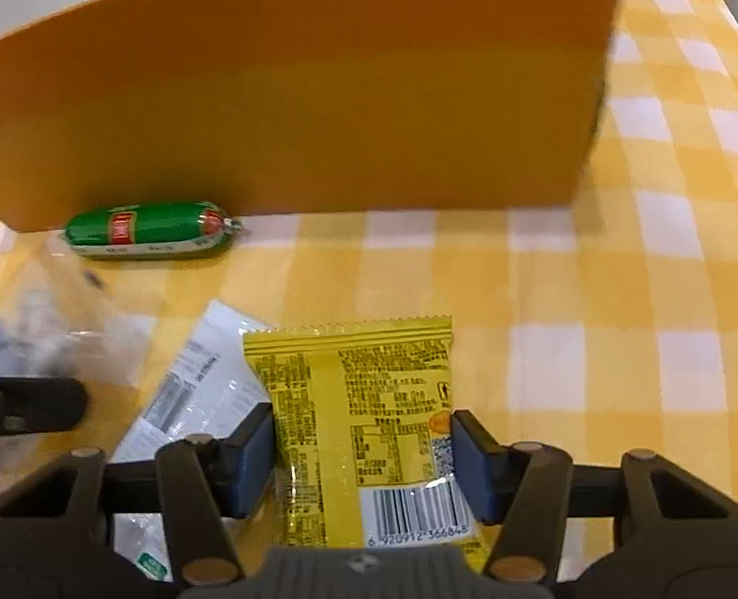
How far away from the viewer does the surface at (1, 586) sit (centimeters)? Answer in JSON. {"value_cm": 4.5}
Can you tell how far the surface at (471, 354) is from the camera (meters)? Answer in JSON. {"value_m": 0.180}
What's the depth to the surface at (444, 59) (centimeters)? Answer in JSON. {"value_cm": 14.4}
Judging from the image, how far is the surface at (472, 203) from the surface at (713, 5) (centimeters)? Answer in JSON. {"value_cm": 26.9}
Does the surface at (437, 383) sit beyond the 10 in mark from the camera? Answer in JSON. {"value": false}
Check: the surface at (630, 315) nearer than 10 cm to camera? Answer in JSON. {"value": false}
